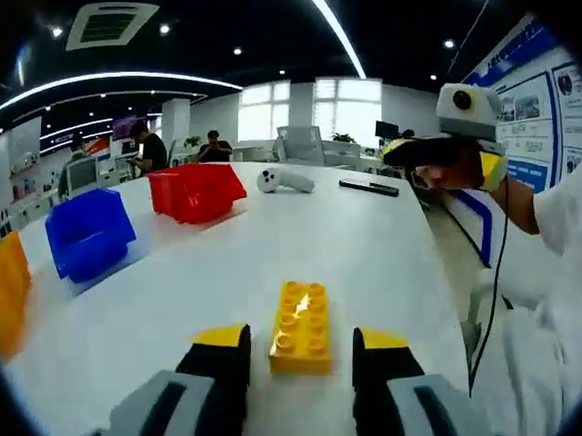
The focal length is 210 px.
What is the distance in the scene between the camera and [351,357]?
10.5 cm

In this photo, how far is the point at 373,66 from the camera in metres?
3.317

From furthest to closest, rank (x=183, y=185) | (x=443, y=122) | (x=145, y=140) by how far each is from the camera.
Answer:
1. (x=145, y=140)
2. (x=183, y=185)
3. (x=443, y=122)

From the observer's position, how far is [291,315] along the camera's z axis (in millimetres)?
113

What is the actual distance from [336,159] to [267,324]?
208.6 centimetres

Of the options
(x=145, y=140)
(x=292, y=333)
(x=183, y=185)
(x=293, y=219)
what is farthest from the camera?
(x=145, y=140)

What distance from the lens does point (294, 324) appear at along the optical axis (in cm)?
10.7

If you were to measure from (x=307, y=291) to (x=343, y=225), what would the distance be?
18.5 centimetres

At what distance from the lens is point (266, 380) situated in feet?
0.298

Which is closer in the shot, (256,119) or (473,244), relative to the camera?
(473,244)

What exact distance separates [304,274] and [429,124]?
4.948 metres

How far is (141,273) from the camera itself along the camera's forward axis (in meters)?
0.173

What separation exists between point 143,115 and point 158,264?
3.303 m

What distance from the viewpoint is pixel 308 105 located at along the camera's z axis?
4389 millimetres

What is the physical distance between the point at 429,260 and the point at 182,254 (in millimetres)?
290

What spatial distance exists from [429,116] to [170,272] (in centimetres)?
508.5

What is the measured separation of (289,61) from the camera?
3458mm

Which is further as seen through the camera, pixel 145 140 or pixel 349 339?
pixel 145 140

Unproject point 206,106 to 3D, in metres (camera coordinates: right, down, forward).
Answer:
(-2.405, -3.244, 5.084)

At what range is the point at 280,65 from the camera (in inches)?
140.00

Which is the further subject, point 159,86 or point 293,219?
point 159,86

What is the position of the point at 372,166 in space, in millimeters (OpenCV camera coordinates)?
(864, -558, 2096)

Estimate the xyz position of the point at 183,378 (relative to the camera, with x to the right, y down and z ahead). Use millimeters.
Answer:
(-36, 53, 48)
